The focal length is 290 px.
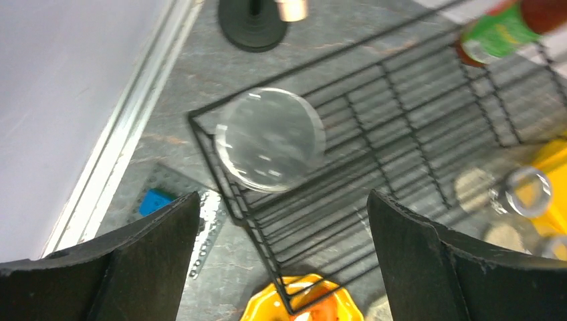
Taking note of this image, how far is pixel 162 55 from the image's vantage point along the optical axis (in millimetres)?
452

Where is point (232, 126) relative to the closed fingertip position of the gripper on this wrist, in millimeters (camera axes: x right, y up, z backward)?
(-28, 38, -9)

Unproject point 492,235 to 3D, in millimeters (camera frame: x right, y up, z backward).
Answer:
(348, -128, -486)

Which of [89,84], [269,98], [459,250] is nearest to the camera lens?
[459,250]

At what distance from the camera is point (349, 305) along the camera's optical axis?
43.2 centimetres

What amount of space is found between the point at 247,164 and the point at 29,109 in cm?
30.7

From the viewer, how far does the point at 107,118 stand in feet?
1.489

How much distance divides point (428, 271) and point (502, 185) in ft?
1.301

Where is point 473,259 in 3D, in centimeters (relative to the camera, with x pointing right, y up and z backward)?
(4.3, -2.3, -6.6)

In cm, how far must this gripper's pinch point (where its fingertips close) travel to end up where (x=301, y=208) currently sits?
30.6

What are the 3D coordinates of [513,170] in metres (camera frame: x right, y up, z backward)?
(0.311, -0.014, -0.393)

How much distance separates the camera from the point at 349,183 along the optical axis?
46.0 cm

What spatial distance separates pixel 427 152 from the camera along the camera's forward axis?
1.580ft

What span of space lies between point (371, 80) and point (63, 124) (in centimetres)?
44.8

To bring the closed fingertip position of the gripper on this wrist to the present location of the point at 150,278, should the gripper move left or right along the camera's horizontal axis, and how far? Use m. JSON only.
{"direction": "left", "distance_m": 0.042}

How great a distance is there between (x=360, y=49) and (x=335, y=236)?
0.309m

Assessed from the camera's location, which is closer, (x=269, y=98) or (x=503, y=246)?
(x=269, y=98)

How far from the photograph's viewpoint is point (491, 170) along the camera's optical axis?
497 mm

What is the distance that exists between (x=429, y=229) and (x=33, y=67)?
0.385 metres

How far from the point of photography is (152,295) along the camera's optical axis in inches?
3.69

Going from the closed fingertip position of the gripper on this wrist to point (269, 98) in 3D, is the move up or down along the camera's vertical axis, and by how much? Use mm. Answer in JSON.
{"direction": "up", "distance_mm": 54}

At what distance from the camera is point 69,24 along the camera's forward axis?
0.312 meters

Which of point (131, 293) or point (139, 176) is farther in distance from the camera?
point (139, 176)

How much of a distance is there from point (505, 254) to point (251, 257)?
1.311 ft

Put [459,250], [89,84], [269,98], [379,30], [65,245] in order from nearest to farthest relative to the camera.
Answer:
[459,250]
[269,98]
[89,84]
[65,245]
[379,30]

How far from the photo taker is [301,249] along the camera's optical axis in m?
0.447

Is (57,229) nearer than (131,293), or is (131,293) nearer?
(131,293)
